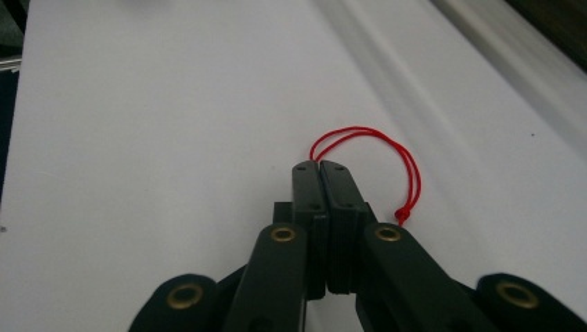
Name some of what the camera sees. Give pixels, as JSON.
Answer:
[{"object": "red string", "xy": [389, 143]}]

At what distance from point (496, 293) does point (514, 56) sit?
164mm

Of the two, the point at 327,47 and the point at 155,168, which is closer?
the point at 155,168

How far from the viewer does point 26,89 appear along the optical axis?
5.29 inches

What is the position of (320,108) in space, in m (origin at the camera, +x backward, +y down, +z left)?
(-0.139, -0.026, -0.013)

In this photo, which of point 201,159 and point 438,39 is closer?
point 201,159

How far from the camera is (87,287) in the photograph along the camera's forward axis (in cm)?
9.6

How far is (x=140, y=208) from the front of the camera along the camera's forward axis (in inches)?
4.34

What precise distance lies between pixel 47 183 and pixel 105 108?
0.126 feet

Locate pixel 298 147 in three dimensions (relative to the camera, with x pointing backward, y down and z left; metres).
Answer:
(-0.127, -0.008, -0.002)

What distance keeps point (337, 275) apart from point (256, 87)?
98 mm

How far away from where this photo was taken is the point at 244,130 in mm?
130

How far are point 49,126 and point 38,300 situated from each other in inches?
2.78

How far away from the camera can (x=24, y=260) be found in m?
0.099

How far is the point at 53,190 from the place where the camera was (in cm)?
11.2

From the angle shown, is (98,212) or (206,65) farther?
(206,65)

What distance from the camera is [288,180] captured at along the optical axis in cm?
11.9

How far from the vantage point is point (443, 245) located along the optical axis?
110mm
